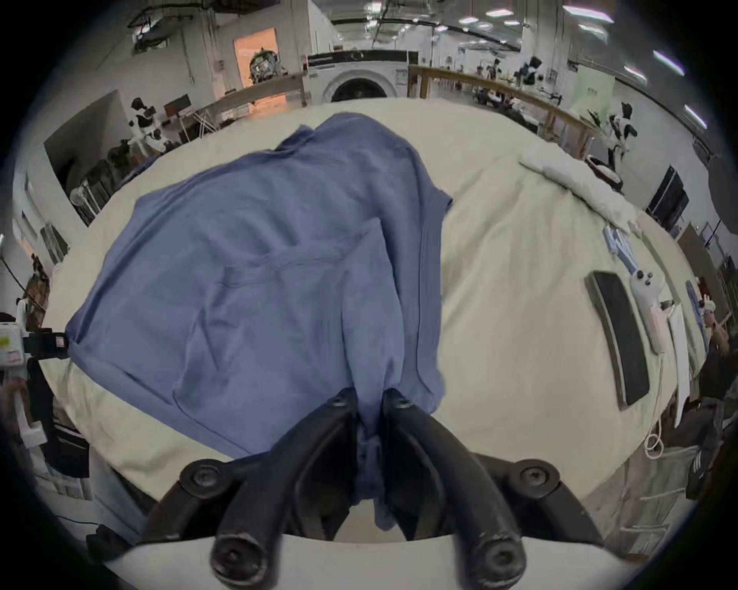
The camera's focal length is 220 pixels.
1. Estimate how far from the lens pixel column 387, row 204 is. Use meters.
0.217 m.
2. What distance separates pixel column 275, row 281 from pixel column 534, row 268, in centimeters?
27.9 cm.
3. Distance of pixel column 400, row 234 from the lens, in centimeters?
19.4 cm.
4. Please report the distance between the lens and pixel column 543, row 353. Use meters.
0.140 m.
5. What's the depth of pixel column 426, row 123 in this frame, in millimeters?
413 mm.
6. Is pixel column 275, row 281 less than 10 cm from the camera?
Nope.
